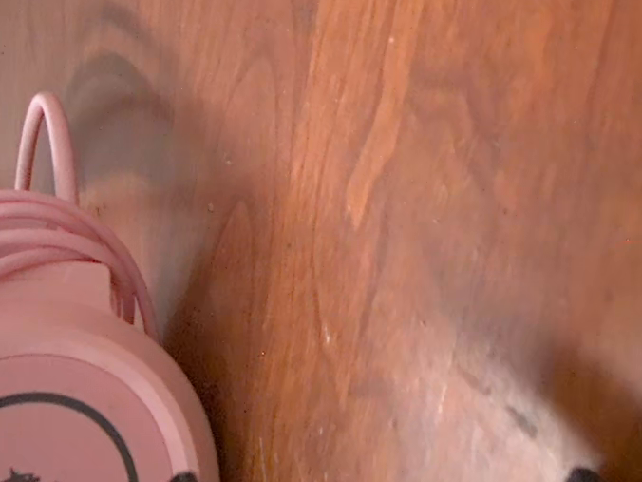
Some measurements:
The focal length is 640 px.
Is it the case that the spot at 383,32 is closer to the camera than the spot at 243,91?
yes
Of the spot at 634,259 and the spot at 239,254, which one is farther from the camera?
the spot at 239,254
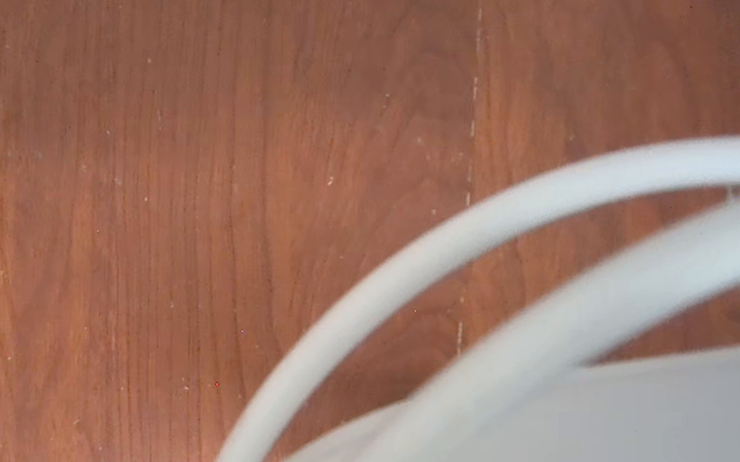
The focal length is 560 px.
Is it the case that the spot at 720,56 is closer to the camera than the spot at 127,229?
no
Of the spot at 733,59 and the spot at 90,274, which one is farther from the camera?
the spot at 733,59
